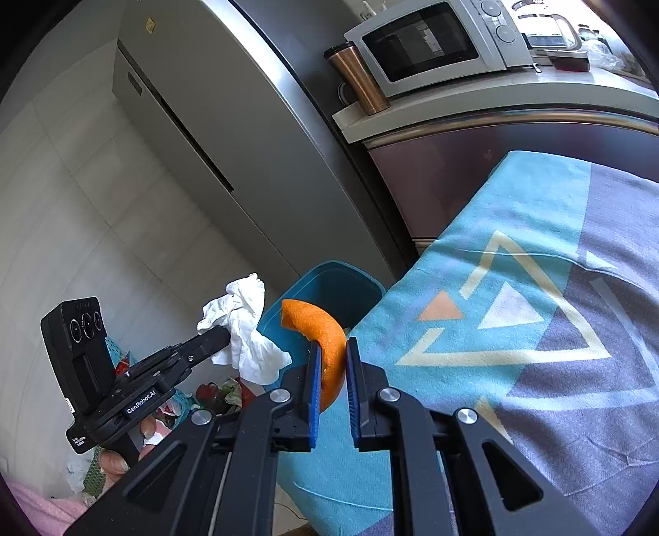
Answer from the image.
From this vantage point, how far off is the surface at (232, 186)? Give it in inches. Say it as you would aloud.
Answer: Thirty-three inches
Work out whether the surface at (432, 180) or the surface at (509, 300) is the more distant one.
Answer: The surface at (432, 180)
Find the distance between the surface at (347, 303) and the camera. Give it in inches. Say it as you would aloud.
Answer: Seventeen inches
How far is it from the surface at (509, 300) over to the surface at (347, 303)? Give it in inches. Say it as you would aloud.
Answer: Twelve inches
